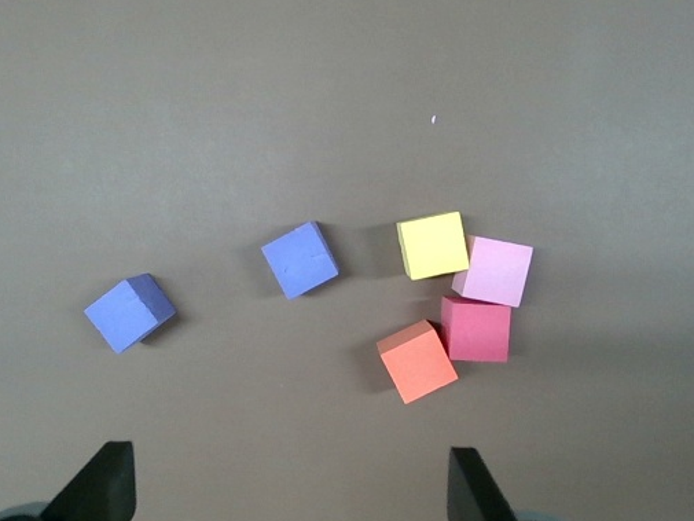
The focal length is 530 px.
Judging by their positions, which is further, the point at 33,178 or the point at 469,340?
the point at 33,178

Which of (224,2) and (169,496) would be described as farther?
(169,496)

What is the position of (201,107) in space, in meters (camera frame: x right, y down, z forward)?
(-0.164, -0.172, 0.597)

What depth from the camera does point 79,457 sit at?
2.063 feet

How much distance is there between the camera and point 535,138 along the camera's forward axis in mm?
596

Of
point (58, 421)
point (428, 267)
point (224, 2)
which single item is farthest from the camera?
point (58, 421)

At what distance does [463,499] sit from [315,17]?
564mm

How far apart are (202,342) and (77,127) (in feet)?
0.94

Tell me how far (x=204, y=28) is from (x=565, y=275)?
1.608 feet

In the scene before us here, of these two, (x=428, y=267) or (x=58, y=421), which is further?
(x=58, y=421)

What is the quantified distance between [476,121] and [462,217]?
0.11 meters

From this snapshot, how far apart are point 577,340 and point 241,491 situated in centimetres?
43.3

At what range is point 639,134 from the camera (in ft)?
1.95

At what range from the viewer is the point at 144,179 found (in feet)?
1.98

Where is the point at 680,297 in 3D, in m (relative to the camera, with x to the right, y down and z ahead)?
(0.374, 0.042, 0.608)

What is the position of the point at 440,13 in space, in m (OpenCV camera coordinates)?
(0.101, -0.269, 0.587)

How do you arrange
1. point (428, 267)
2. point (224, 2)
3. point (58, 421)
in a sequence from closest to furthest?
point (428, 267), point (224, 2), point (58, 421)

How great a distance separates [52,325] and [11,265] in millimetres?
85

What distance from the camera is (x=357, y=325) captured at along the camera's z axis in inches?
24.15

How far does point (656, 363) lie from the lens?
614 millimetres

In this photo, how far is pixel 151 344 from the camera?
618 mm

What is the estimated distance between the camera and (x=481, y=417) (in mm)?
620

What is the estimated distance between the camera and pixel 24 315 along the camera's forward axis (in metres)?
0.62
